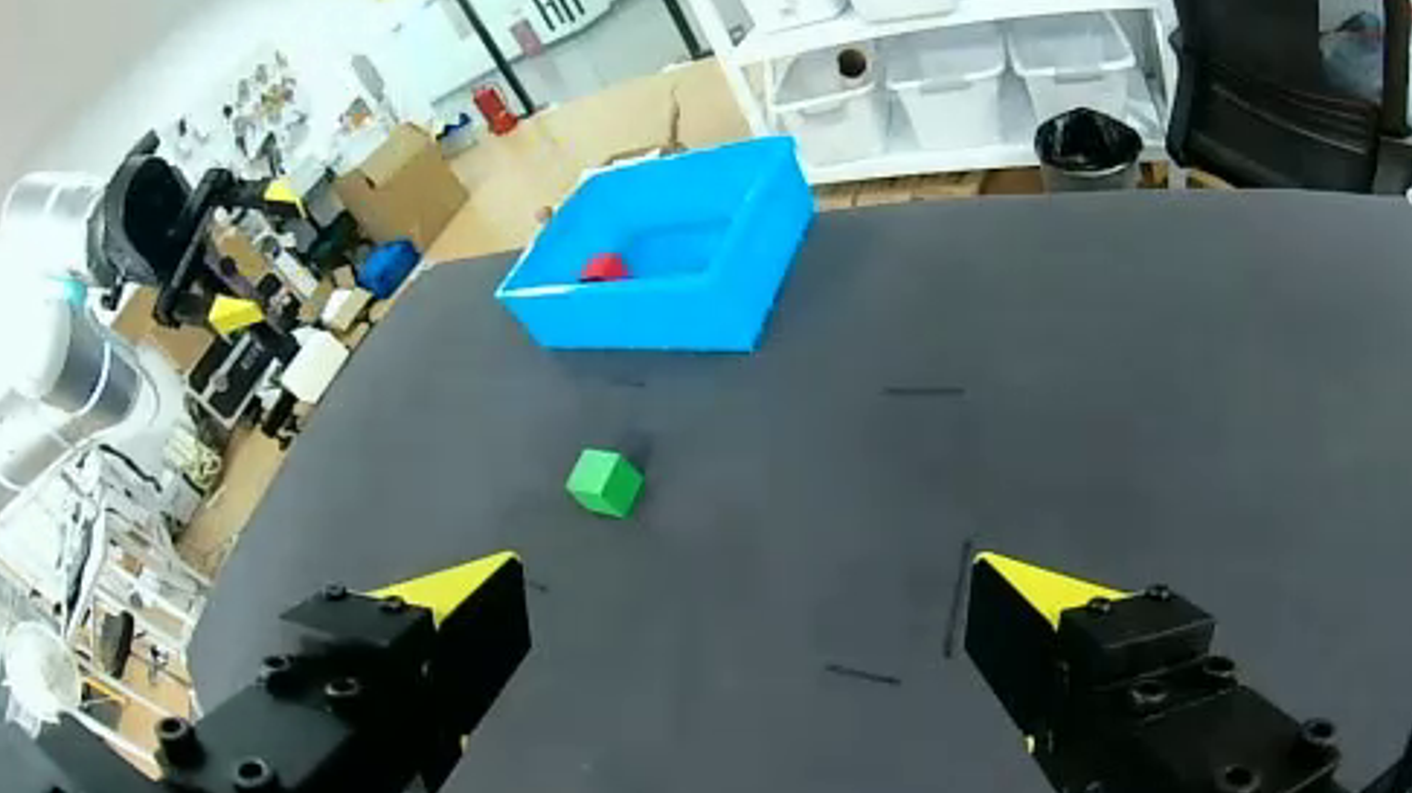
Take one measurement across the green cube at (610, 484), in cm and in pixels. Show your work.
Actual size ≈ 4.7 cm
Edge pixels: (572, 465), (640, 499)
Size in the image = √((640 − 572)² + (499 − 465)²) = 76 px
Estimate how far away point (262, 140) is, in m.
3.23
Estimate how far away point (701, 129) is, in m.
2.49
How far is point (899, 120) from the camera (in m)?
1.57
